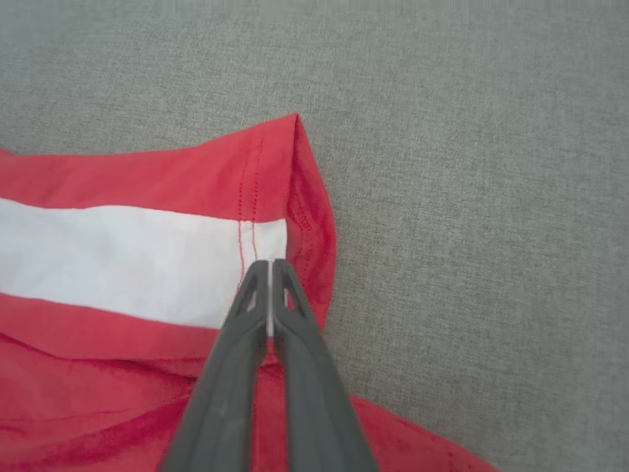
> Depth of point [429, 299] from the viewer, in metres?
~0.133 metres
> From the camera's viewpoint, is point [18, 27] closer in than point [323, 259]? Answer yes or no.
no
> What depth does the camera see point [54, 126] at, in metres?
~0.161 metres
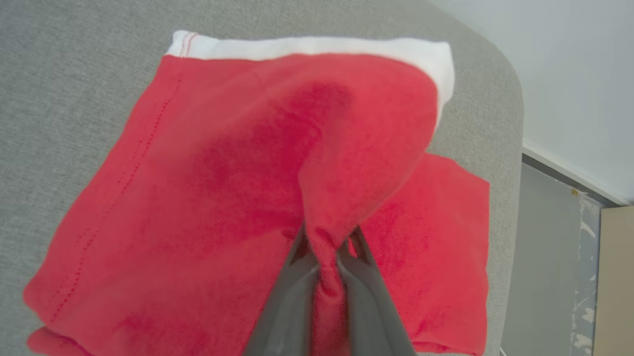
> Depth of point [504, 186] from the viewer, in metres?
~0.308 metres
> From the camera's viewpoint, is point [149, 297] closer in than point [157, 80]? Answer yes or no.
yes
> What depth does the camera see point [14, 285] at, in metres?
~0.167 metres
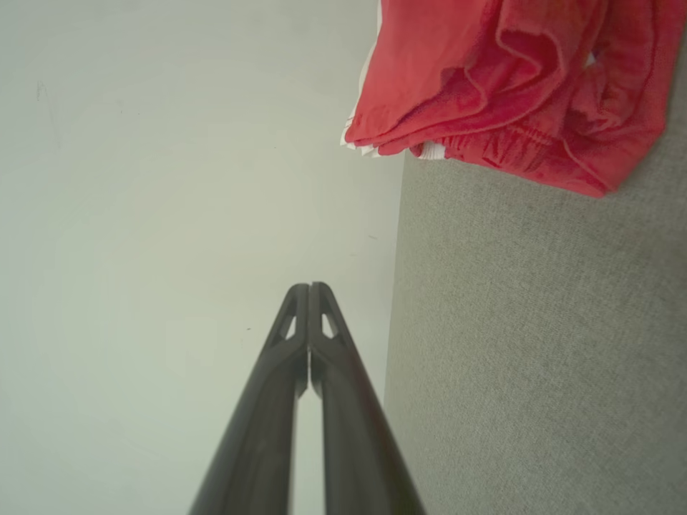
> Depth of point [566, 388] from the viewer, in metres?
~0.175 metres
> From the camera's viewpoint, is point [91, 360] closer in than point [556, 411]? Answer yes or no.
no
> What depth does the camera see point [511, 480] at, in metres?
~0.209 metres
